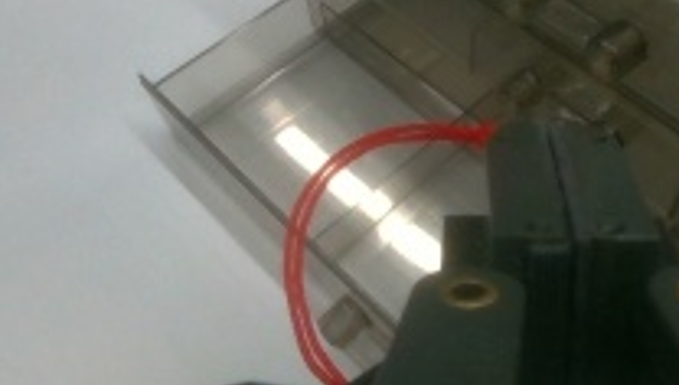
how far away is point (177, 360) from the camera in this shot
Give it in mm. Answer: Approx. 215 millimeters.
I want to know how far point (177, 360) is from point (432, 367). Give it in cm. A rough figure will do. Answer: Approx. 16 centimeters.
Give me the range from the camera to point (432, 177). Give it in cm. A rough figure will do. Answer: Approx. 23 centimeters.
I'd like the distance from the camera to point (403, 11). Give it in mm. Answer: Approx. 219 millimeters.
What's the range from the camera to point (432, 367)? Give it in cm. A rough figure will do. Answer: Approx. 6 centimeters.
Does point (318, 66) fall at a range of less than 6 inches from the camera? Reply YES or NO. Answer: NO.
